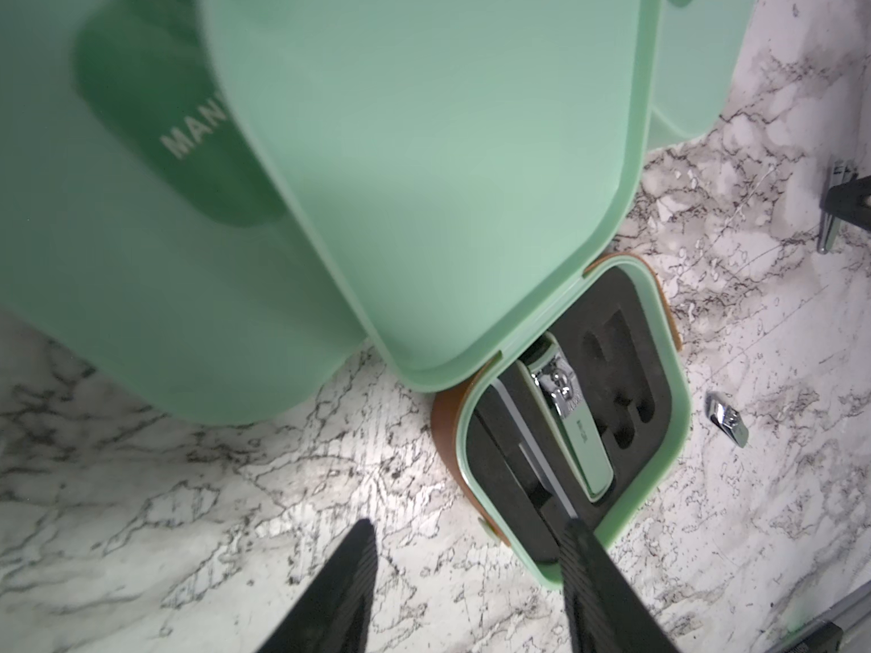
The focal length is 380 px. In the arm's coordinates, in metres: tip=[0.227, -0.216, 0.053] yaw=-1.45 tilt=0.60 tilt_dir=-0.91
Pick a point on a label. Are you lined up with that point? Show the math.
Label: pixel (157, 104)
Where the gripper would land, going straight down: (397, 458)
Offset right in the picture ~ -0.051 m
Offset up in the picture ~ 0.091 m
Picture right, in the arm's axes = (cos(yaw), sin(yaw)) = (cos(-1.45), sin(-1.45)) = (0.121, -0.993)
Picture up, in the arm's axes = (-sin(yaw), cos(yaw)) = (0.993, 0.121)
Move = offset right * picture right + offset up * picture up = -0.051 * (0.121, -0.993) + 0.091 * (0.993, 0.121) = (0.084, 0.062) m
Target = tip + move = (0.227, -0.216) + (0.084, 0.062) = (0.311, -0.154) m
Length of the move = sqrt(0.084**2 + 0.062**2) = 0.104 m
Lined up (within 0.02 m)? 0.104 >= 0.02, so no
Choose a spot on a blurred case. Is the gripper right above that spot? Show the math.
Blurred case: pixel (50, 269)
Where the gripper would land, going straight down: (397, 458)
Offset right in the picture ~ -0.070 m
Offset up in the picture ~ 0.064 m
Picture right, in the arm's axes = (cos(yaw), sin(yaw)) = (cos(-1.45), sin(-1.45)) = (0.121, -0.993)
Picture up, in the arm's axes = (-sin(yaw), cos(yaw)) = (0.993, 0.121)
Move = offset right * picture right + offset up * picture up = -0.070 * (0.121, -0.993) + 0.064 * (0.993, 0.121) = (0.055, 0.077) m
Target = tip + move = (0.227, -0.216) + (0.055, 0.077) = (0.282, -0.139) m
Length of the move = sqrt(0.055**2 + 0.077**2) = 0.095 m
Lined up (within 0.02 m)? 0.095 >= 0.02, so no
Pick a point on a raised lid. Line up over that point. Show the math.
Raised lid: pixel (436, 151)
Where the gripper would land, going straight down: (397, 458)
Offset right in the picture ~ -0.007 m, ignoring height (the point only appears right of the landing spot because of the viewpoint)
Offset up in the picture ~ 0.084 m
Picture right, in the arm's axes = (cos(yaw), sin(yaw)) = (cos(-1.45), sin(-1.45)) = (0.121, -0.993)
Picture up, in the arm's axes = (-sin(yaw), cos(yaw)) = (0.993, 0.121)
Move = offset right * picture right + offset up * picture up = -0.007 * (0.121, -0.993) + 0.084 * (0.993, 0.121) = (0.083, 0.017) m
Target = tip + move = (0.227, -0.216) + (0.083, 0.017) = (0.310, -0.199) m
Length of the move = sqrt(0.083**2 + 0.017**2) = 0.085 m
Already lined up (within 0.02 m)? 0.085 >= 0.02, so no
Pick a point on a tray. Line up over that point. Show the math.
Tray: pixel (678, 401)
Where the gripper would land, going straight down: (397, 458)
Offset right in the picture ~ 0.131 m
Offset up in the picture ~ 0.000 m
Picture right, in the arm's axes = (cos(yaw), sin(yaw)) = (cos(-1.45), sin(-1.45)) = (0.121, -0.993)
Picture up, in the arm's axes = (-sin(yaw), cos(yaw)) = (0.993, 0.121)
Move = offset right * picture right + offset up * picture up = 0.131 * (0.121, -0.993) + 0.000 * (0.993, 0.121) = (0.016, -0.130) m
Target = tip + move = (0.227, -0.216) + (0.016, -0.130) = (0.243, -0.346) m
Length of the move = sqrt(0.016**2 + (-0.130)**2) = 0.131 m
Already lined up (within 0.02 m)? 0.131 >= 0.02, so no
